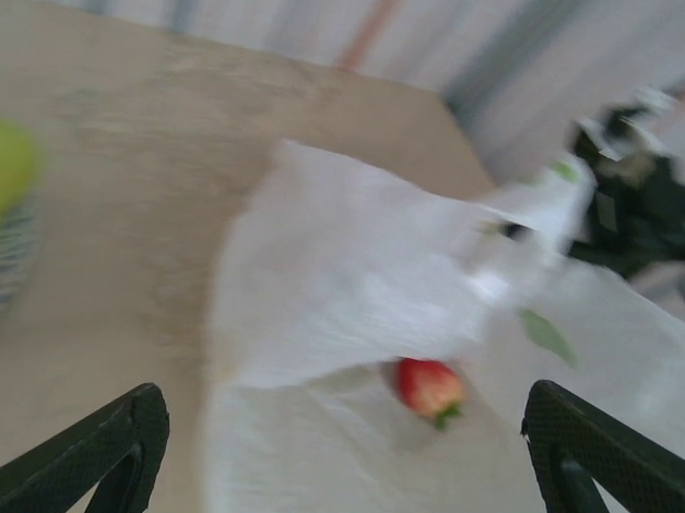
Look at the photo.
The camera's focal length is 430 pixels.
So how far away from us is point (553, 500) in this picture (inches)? 3.3 inches
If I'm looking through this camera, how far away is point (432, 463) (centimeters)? 39.4 centimeters
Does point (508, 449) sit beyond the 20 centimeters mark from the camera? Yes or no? Yes
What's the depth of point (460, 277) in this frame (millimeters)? 205 millimeters
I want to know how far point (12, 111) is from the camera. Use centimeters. 34.5 centimeters
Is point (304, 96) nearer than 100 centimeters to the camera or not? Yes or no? Yes
